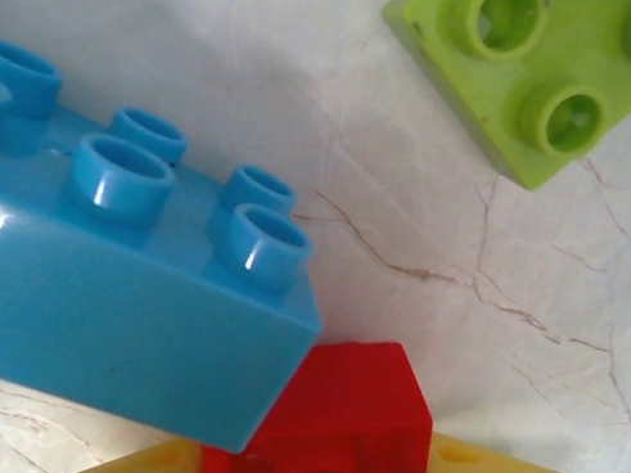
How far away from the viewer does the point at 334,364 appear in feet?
0.270

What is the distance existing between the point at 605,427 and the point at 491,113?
8.3cm

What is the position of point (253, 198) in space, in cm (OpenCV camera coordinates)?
(-0.8, -0.5, 6.2)

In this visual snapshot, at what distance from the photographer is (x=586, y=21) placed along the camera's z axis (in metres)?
0.063

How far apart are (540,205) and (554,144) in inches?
0.71

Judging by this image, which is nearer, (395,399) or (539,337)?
(395,399)

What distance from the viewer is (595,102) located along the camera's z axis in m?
0.064

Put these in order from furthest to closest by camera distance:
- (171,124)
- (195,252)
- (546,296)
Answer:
1. (546,296)
2. (171,124)
3. (195,252)

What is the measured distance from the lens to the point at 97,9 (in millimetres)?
64

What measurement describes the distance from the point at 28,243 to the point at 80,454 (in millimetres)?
67

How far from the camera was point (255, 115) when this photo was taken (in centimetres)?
7.2

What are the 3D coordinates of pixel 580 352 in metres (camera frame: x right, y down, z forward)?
(0.052, 0.023, 0.099)

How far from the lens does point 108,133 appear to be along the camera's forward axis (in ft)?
0.201

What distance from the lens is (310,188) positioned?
0.077m

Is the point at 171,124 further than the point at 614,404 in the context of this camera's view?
No

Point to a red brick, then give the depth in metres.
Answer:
[328,433], 0.067 metres

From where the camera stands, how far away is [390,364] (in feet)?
0.274

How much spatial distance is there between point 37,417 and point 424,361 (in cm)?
7.1
